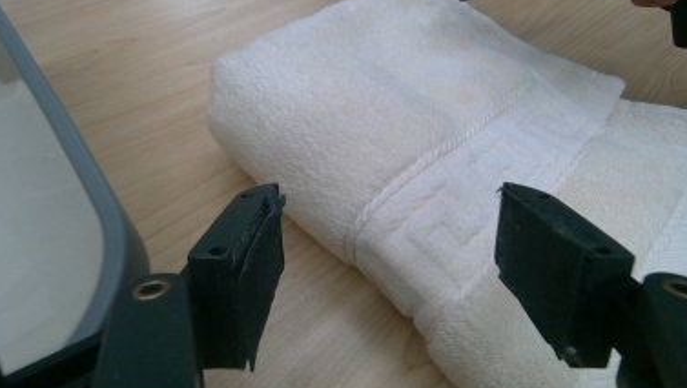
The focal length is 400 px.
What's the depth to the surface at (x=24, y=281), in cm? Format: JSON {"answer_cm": 16.6}
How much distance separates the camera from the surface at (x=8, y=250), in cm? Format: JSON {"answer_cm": 17.4}
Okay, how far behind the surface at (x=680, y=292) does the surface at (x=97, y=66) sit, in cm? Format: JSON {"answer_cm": 20.0}
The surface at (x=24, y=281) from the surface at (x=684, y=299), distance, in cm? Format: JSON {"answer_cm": 21.5}
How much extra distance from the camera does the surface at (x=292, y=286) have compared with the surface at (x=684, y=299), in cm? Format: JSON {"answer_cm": 11.4}
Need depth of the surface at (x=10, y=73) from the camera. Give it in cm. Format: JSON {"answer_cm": 23.5}
